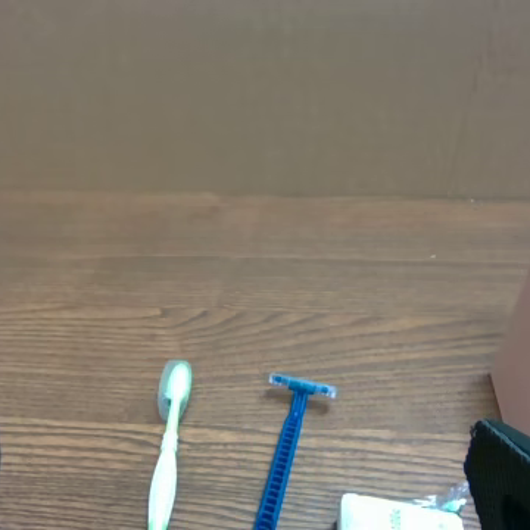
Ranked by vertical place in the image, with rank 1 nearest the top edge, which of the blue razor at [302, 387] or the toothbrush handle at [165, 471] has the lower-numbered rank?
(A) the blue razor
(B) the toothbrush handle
(A)
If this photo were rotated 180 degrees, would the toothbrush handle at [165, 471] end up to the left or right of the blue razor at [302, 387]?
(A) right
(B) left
(A)
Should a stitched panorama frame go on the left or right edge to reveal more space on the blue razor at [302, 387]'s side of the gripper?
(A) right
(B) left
(A)
